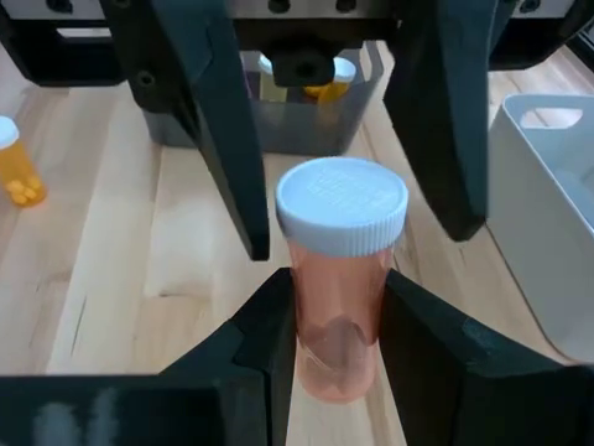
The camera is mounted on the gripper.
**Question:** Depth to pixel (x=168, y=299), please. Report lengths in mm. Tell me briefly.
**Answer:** 255 millimeters or so.

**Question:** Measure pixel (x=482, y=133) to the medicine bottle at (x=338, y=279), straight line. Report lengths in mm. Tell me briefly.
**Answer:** roughly 41 millimeters

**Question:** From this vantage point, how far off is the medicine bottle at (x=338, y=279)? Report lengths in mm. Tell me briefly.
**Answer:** Approximately 83 millimeters.

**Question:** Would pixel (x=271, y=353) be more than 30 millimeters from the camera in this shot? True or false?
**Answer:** True.

